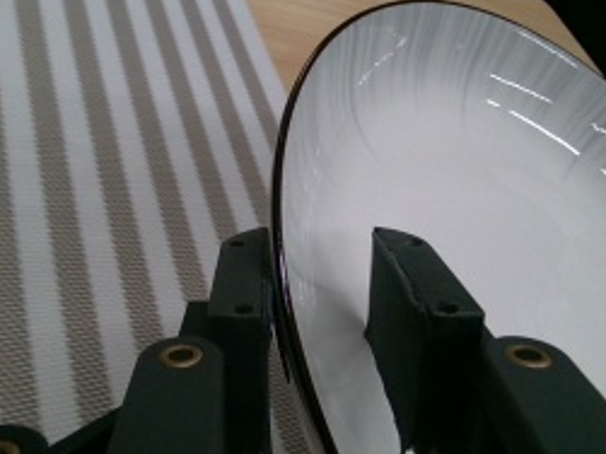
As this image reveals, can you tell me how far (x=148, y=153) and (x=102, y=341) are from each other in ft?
0.299

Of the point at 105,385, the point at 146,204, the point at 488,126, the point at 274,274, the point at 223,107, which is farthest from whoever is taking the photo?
the point at 223,107

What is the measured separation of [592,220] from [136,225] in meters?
0.171

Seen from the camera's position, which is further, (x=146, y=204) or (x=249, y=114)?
(x=249, y=114)

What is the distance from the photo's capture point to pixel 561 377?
66 mm

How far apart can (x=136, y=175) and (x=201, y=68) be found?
0.287ft

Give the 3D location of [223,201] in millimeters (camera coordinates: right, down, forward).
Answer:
(-37, -11, 239)

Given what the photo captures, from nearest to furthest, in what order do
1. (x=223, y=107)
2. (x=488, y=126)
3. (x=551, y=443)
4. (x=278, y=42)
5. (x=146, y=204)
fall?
1. (x=551, y=443)
2. (x=488, y=126)
3. (x=146, y=204)
4. (x=223, y=107)
5. (x=278, y=42)

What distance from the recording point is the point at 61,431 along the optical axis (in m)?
0.155

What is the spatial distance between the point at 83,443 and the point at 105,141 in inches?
7.22

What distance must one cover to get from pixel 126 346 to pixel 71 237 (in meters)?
0.047

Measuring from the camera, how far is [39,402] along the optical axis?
157 mm

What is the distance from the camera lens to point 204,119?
0.261m

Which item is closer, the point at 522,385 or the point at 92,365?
the point at 522,385

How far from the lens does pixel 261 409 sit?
0.076 metres

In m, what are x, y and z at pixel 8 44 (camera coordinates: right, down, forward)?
(-0.130, -0.080, 0.226)

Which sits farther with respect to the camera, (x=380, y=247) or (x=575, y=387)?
(x=380, y=247)

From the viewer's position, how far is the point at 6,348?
16.0cm

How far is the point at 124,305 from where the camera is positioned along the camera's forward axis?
188 millimetres

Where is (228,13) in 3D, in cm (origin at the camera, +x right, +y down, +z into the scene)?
(-4.7, -13.1, 32.2)

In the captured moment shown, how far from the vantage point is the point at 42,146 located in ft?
0.678

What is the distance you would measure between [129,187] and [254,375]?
161 millimetres

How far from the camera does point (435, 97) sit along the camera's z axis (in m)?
0.183
